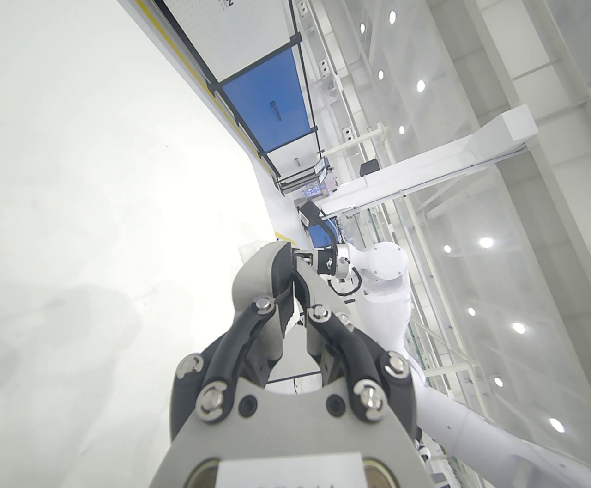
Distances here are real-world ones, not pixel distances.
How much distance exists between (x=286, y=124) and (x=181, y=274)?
8.028 ft

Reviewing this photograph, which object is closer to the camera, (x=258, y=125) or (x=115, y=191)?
(x=115, y=191)

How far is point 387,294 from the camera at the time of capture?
1.272 feet

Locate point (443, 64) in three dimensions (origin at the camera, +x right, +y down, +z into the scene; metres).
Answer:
(2.236, -2.692, 3.002)

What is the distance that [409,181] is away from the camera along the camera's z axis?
303.8cm

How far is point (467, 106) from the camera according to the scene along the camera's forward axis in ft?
9.39

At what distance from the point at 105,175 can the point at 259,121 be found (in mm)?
2311

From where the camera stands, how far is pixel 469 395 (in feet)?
12.36

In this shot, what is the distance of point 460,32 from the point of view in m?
2.80

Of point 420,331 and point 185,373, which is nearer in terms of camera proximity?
point 185,373

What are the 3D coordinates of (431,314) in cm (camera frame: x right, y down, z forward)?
(288.2, 133.1, 421.5)

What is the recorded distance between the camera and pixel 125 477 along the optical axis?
0.14m

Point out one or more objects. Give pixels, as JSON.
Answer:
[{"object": "thin black strap", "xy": [277, 300]}]

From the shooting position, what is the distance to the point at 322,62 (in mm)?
4199

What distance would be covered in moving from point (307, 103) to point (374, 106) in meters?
2.99

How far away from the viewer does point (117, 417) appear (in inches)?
5.84

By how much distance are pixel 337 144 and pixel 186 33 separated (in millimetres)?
3507

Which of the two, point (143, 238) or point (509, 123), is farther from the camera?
point (509, 123)
